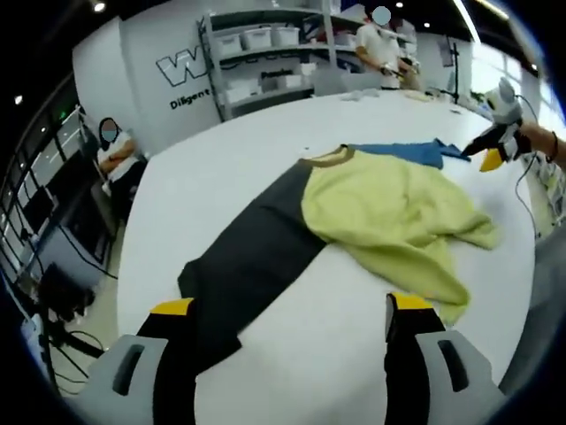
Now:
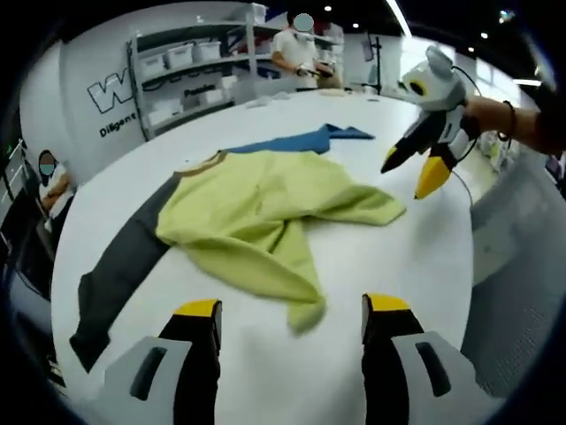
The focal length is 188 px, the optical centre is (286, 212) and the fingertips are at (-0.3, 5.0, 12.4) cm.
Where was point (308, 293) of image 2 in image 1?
[459, 298]
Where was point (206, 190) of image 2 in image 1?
[349, 188]
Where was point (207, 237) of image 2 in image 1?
[393, 243]
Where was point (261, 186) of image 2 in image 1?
[409, 196]
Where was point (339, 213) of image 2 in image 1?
[466, 234]
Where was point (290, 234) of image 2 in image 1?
[441, 247]
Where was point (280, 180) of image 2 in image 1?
[426, 194]
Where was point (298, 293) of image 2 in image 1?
[453, 297]
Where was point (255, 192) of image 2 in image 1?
[405, 201]
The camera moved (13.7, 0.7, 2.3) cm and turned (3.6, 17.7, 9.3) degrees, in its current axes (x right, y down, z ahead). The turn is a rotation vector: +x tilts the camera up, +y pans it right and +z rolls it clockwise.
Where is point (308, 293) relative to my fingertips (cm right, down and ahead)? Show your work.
Match in image 1: (459, 298)
Lens distortion: too large to triangulate
Estimated depth ~ 14.7 cm
Right of the camera ~ 1.8 cm
Down from the camera ~ 6.9 cm
From the fingertips = (right, down, depth) - fingertips = (1.8, 6.9, 14.7) - (-0.3, 5.0, 12.4) = (2.1, 1.9, 2.3) cm
Between the fingers? no
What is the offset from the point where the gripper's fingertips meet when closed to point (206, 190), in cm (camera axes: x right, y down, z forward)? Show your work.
Match in image 1: (349, 188)
Lens distortion: too large to triangulate
Estimated depth ~ 29.3 cm
Right of the camera ~ -13.4 cm
Down from the camera ~ -3.6 cm
From the fingertips = (right, down, depth) - fingertips = (-13.4, -3.6, 29.3) - (-0.3, 5.0, 12.4) = (-13.1, -8.6, 16.9) cm
Between the fingers? no
